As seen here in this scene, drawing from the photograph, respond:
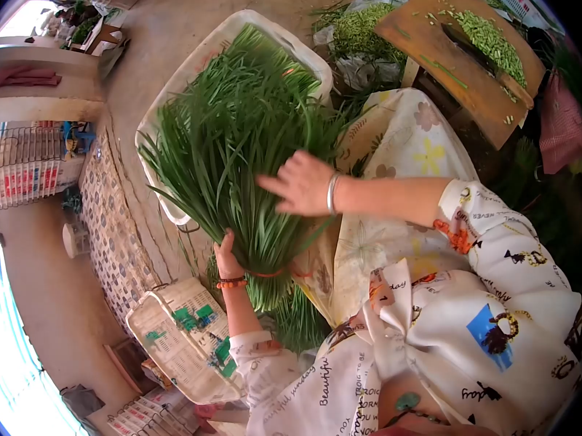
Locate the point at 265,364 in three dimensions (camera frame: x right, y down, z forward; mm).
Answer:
(-39, 237, 303)

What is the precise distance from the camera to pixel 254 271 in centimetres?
42.8

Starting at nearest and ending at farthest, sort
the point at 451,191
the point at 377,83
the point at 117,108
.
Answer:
the point at 451,191 < the point at 377,83 < the point at 117,108

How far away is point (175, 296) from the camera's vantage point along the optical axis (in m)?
0.928

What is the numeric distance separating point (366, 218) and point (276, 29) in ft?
1.863

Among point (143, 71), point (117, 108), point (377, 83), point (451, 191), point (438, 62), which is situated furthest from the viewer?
point (117, 108)

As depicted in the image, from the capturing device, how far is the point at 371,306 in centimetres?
22.2

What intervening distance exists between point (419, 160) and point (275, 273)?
0.351 meters

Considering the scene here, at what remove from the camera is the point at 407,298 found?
202 millimetres

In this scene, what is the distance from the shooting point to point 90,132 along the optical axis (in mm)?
1463

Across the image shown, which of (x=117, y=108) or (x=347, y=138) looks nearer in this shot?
(x=347, y=138)

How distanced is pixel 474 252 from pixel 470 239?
16 millimetres

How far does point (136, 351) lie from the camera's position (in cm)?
172.9

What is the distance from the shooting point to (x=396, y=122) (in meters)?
0.356

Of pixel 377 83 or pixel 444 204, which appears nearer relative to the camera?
pixel 444 204

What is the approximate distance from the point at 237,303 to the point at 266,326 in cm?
74.3

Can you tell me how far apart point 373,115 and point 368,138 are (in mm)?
49

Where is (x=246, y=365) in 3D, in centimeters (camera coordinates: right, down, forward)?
(-7.4, 25.6, 32.1)

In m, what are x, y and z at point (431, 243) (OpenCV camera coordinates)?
(0.213, 0.038, 0.289)

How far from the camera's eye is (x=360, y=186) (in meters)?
0.281

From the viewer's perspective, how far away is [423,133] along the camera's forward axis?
326 millimetres

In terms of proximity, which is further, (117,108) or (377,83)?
(117,108)

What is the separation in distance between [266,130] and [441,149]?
297 mm
